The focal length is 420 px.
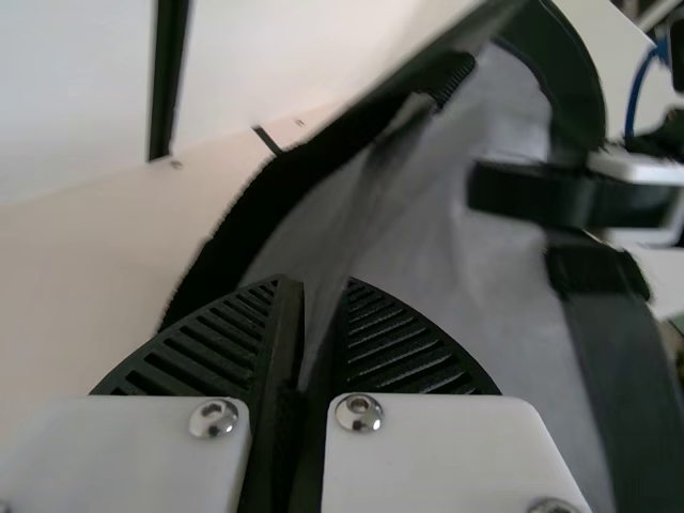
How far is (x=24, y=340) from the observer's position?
1.428 ft

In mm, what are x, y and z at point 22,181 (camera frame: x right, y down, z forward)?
(-357, -77, 462)

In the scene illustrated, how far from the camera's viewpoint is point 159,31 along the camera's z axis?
421 millimetres

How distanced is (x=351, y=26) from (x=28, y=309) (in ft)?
1.874

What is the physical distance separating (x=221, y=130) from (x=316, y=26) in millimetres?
205

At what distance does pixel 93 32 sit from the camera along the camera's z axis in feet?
1.242

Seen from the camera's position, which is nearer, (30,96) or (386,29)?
(30,96)

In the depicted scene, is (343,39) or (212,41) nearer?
(212,41)

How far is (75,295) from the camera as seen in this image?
475mm

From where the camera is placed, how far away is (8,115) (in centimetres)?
39.0

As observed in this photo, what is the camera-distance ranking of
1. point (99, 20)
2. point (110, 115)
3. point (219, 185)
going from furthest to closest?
point (219, 185), point (110, 115), point (99, 20)

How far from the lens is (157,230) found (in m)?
0.554

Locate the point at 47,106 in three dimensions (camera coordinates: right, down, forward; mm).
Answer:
(-291, -142, 408)

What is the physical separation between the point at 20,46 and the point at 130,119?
0.146 meters

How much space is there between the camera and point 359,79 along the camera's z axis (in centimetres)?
78.9

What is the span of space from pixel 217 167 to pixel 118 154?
5.93 inches

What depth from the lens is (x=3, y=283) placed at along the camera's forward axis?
45.2cm

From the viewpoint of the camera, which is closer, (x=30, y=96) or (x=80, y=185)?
(x=30, y=96)

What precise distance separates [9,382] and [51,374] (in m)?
0.035

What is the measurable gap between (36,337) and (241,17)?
16.51 inches

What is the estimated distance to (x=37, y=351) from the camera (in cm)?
43.6

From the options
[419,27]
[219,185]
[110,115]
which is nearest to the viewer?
[110,115]

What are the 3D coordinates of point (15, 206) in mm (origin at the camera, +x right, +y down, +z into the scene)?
(-384, -51, 485)
